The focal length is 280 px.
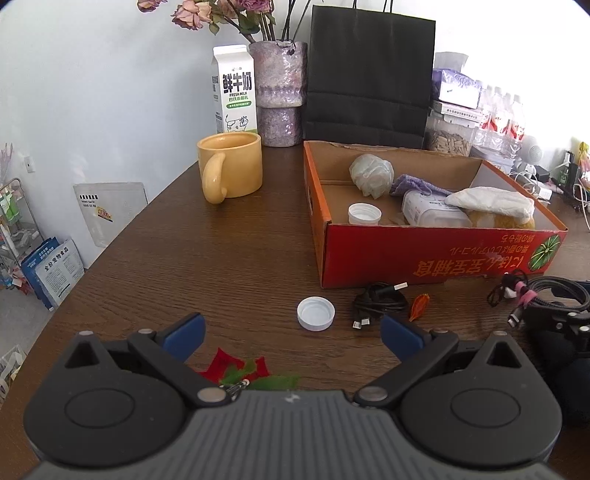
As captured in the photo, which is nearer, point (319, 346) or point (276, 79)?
point (319, 346)

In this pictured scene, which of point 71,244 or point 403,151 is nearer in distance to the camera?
point 403,151

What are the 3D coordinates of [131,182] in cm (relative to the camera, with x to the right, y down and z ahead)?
(-56.2, -22.4, 82.4)

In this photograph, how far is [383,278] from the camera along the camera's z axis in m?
0.239

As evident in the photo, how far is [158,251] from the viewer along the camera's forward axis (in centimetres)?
29.0

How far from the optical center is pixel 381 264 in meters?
0.227

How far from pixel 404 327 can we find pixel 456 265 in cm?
16.8

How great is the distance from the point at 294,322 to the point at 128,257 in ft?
0.684

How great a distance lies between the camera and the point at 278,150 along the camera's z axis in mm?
560

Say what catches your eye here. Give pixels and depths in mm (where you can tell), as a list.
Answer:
- black paper bag [368,74]: 456 mm
- milk carton [234,89]: 460 mm
- white bottle cap [315,313]: 214 mm
- yellow mug [232,168]: 357 mm
- black cable [380,301]

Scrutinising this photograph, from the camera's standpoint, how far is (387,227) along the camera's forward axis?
7.96 inches

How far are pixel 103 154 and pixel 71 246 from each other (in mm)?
642

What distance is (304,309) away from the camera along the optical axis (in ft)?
0.715

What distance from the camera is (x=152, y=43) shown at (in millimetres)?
536

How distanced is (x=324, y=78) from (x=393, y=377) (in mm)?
558

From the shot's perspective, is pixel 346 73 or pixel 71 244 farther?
pixel 71 244

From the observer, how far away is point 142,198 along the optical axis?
85.7 cm

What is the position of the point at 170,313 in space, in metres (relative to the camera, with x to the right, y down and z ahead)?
(-0.108, 0.059, 0.221)
